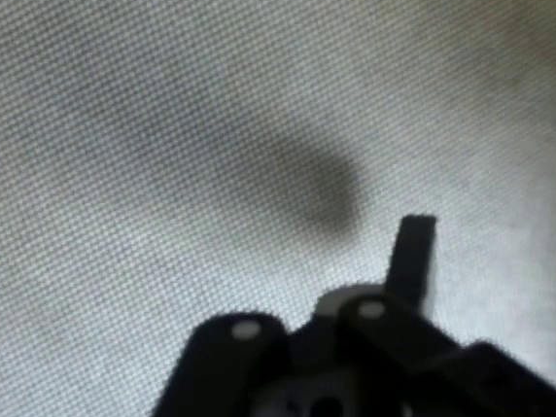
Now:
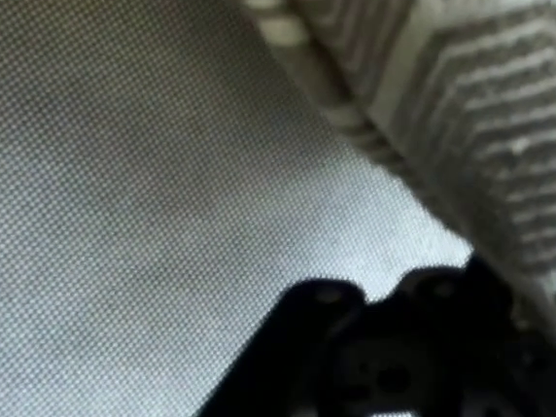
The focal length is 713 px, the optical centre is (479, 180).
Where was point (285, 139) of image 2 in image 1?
out of view
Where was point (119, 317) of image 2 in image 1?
out of view
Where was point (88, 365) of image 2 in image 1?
out of view
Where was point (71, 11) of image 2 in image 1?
out of view
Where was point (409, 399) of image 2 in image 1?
on the gripper
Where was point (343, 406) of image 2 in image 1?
on the gripper
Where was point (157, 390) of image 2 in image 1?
out of view
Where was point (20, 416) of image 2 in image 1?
out of view
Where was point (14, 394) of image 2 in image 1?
out of view
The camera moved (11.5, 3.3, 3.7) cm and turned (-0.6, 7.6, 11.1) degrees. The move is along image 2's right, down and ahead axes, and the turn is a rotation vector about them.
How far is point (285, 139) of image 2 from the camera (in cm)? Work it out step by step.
Same point in image 1: out of view, so can't triangulate
Depth ~ 19.5 cm
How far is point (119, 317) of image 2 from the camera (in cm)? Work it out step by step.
Same point in image 1: out of view, so can't triangulate
Depth ~ 18.4 cm
